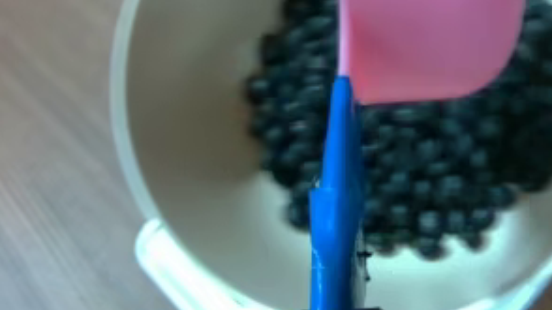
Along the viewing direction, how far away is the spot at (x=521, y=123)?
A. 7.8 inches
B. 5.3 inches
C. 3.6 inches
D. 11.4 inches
A. 7.8 inches
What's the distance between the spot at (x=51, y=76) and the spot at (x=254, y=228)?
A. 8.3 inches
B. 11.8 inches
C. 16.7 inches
A. 8.3 inches
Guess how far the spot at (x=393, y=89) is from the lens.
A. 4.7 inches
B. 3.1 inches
A. 4.7 inches
